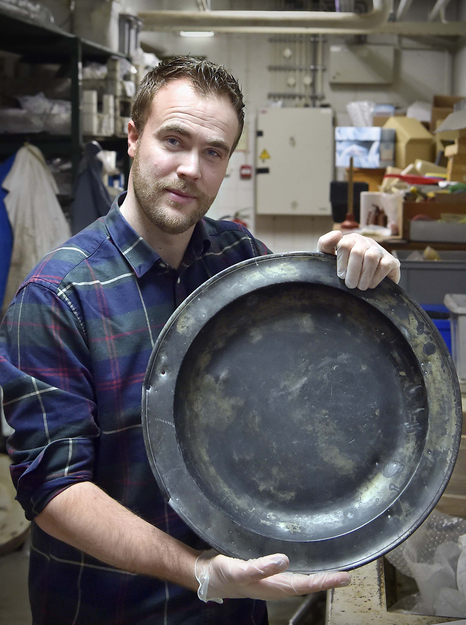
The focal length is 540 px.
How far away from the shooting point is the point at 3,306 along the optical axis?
2.80 meters

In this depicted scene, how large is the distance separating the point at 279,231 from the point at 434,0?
10.4ft

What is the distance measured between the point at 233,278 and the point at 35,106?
8.30ft

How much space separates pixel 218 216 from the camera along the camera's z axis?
21.9ft

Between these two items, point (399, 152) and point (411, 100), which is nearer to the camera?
point (399, 152)

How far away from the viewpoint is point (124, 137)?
3.64m

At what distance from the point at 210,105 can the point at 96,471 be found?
70 cm

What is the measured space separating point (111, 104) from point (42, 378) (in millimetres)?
2809

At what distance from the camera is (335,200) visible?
445 cm

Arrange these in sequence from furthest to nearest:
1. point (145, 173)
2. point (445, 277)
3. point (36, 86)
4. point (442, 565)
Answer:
1. point (36, 86)
2. point (445, 277)
3. point (442, 565)
4. point (145, 173)

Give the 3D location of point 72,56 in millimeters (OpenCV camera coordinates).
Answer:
(-863, -1373, 2912)

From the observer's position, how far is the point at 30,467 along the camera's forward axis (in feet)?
2.77

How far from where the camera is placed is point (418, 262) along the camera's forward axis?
7.34 ft

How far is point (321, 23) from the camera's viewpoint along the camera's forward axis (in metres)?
4.45

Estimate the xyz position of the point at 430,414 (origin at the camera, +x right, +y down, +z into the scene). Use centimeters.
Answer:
(31, 16, 84)

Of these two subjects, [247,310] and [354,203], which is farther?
[354,203]

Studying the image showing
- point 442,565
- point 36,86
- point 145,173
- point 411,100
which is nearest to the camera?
point 145,173

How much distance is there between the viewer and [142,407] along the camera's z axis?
2.67 ft

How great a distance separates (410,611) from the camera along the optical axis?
1.32 meters

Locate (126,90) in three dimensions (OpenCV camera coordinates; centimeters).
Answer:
(-69, -143, 350)

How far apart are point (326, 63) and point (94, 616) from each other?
21.5ft

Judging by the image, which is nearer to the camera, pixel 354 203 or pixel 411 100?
pixel 354 203

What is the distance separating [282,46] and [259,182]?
1.69 meters
